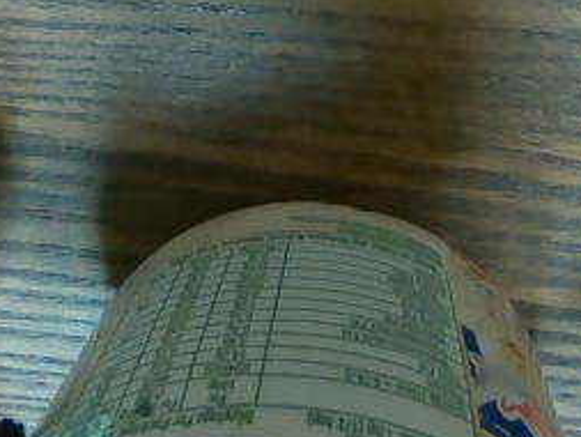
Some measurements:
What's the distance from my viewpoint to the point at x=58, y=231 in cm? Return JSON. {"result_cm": 11.2}
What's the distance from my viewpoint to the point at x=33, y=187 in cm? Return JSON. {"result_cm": 10.9}
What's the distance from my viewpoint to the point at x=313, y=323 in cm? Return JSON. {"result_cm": 7.7}
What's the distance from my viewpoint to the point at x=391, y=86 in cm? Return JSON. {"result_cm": 9.8}
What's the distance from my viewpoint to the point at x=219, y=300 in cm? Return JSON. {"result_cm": 8.2}
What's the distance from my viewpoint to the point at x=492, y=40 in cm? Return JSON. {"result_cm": 9.4}
